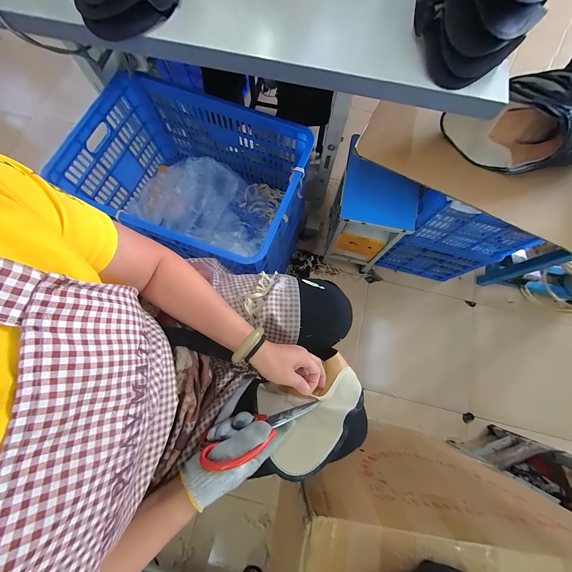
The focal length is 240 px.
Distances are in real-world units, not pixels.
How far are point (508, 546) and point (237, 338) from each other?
55.7cm

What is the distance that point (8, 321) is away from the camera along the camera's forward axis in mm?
159

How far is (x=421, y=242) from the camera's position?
88.1 centimetres

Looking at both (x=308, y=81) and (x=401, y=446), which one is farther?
(x=401, y=446)

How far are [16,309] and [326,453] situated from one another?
380mm

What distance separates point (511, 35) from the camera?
1.309 ft

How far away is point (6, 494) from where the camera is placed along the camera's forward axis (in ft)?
0.48

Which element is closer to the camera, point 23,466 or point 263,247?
point 23,466

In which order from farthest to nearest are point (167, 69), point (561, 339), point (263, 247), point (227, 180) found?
1. point (561, 339)
2. point (227, 180)
3. point (167, 69)
4. point (263, 247)

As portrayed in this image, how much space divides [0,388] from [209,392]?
28.8 centimetres

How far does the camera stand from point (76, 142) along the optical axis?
632 millimetres

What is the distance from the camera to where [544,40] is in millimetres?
708

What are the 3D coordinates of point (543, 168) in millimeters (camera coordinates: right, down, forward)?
(617, -281, 578)

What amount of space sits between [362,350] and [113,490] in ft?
3.25

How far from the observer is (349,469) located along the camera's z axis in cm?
56.7

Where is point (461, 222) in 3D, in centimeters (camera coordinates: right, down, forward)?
(53.2, -19.2, 73.1)

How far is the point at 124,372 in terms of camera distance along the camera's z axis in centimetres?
21.4

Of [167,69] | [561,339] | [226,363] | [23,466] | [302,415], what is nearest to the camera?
[23,466]

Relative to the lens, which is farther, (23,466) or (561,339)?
(561,339)

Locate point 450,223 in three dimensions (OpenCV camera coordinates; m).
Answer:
(0.511, -0.194, 0.751)

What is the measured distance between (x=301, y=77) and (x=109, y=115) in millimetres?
576

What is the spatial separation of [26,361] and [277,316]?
300 millimetres

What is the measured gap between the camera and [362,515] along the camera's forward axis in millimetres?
411
